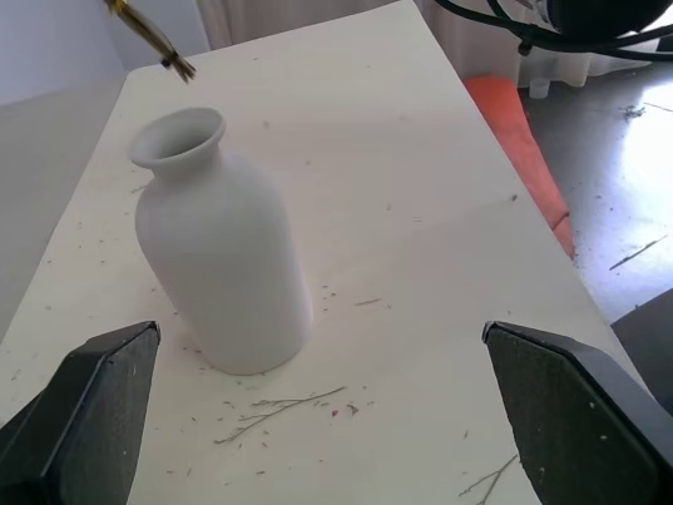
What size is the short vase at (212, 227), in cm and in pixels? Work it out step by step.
Real size ≈ 14.5 cm
Opposite edges: (152, 122), (288, 360)
Size in the image = sqrt((288 - 152)^2 + (360 - 122)^2) = 274 px
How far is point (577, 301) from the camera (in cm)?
27.0
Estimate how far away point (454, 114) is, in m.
0.427
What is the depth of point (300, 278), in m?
0.277
